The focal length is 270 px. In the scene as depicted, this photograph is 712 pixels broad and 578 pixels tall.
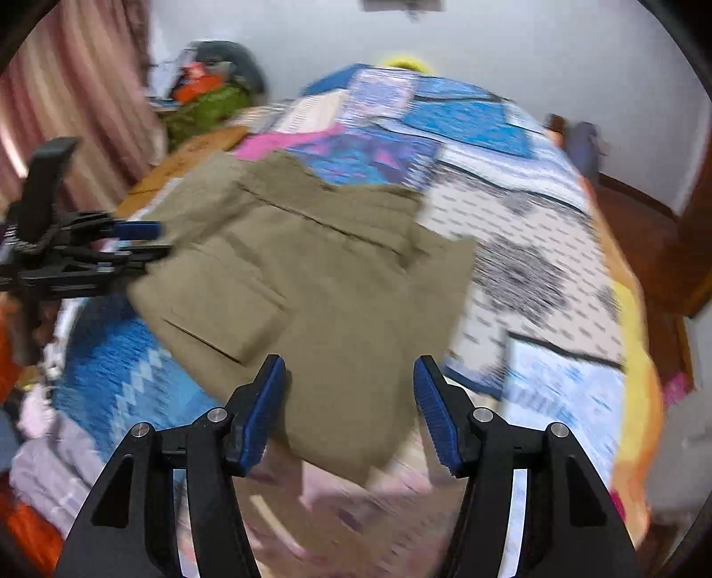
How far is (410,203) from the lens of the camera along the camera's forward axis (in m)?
0.20

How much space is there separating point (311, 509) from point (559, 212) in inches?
14.61

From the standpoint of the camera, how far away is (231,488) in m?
0.05

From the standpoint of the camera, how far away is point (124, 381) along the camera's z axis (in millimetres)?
127

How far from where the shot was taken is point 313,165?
318mm

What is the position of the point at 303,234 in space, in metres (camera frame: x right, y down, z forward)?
(-0.031, -0.042, 0.185)

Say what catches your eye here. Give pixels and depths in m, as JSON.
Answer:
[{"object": "pants", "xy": [312, 276], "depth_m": 0.162}]

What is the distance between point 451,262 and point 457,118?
0.42 m

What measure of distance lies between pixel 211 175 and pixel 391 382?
0.28m

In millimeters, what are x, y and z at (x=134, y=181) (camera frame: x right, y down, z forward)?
(-1343, -715, 1224)

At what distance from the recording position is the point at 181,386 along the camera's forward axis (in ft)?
0.42

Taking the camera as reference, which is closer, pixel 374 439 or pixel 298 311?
pixel 374 439

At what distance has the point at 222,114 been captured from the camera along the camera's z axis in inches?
49.61

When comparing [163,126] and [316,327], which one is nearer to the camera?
[316,327]

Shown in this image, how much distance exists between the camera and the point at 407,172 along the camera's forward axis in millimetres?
296

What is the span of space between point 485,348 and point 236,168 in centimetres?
28.6

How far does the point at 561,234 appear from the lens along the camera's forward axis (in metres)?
0.23

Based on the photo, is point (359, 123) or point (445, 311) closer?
point (445, 311)
